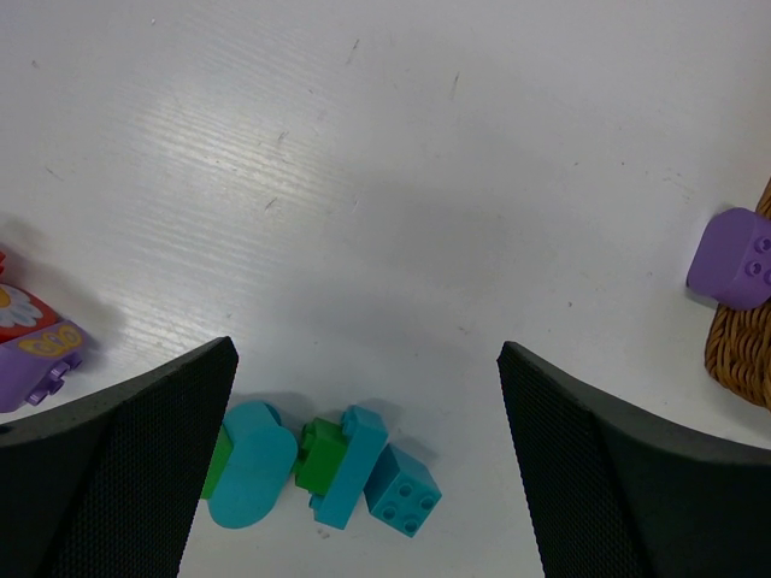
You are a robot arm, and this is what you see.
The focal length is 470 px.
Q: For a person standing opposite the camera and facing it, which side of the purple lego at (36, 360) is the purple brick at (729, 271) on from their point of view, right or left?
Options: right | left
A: left
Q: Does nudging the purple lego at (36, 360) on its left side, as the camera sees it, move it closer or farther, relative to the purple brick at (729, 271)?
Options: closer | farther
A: closer
